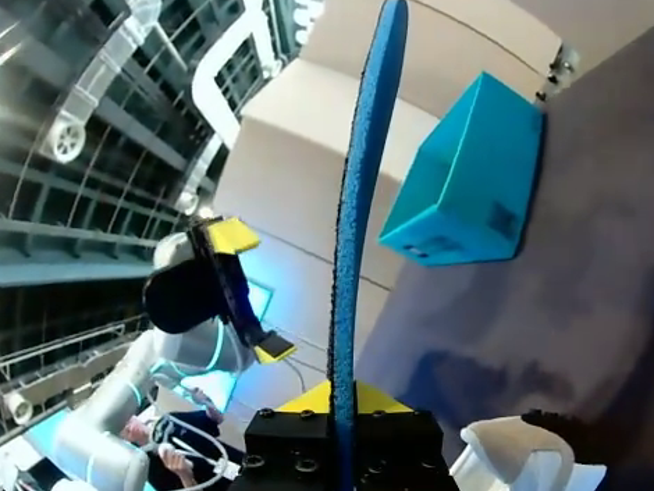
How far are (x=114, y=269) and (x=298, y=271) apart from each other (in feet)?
16.368

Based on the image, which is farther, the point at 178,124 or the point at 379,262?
the point at 178,124

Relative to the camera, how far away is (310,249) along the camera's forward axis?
197.7cm

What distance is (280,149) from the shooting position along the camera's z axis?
5.673 feet

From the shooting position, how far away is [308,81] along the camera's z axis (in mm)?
1836

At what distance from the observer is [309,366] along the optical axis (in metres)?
1.962

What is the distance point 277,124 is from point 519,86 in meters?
1.803

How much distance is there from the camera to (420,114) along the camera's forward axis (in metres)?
1.927

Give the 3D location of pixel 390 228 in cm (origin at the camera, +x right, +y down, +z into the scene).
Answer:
(15.6, -4.3, 71.6)

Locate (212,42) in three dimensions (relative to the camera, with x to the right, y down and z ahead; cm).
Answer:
(-214.2, -377.7, 413.9)

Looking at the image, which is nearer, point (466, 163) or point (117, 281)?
point (466, 163)

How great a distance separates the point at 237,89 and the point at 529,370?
6853 mm

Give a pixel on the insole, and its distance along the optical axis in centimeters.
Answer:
(361, 198), 8.1 centimeters

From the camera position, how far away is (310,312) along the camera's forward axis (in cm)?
201.5

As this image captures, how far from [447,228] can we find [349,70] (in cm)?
198.5

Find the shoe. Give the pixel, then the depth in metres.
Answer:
(523, 487), 0.097 metres

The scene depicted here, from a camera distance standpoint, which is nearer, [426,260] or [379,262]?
[426,260]

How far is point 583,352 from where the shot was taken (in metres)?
0.174

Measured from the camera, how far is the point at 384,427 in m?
0.071
